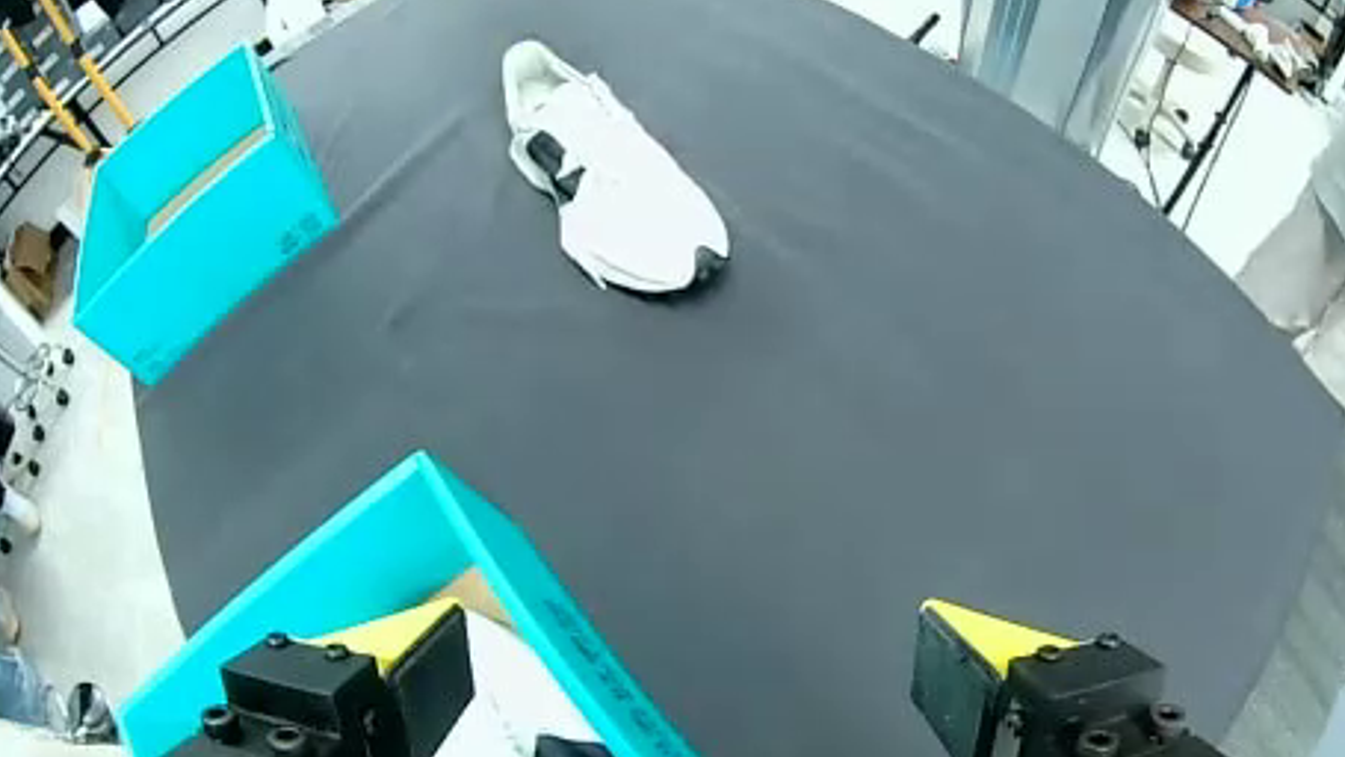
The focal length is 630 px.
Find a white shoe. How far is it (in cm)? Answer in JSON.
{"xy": [637, 226], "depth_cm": 45.5}
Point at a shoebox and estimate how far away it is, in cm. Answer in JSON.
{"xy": [211, 196], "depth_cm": 44.0}
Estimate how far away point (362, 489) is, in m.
0.431
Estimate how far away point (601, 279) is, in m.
0.502
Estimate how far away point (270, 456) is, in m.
0.451
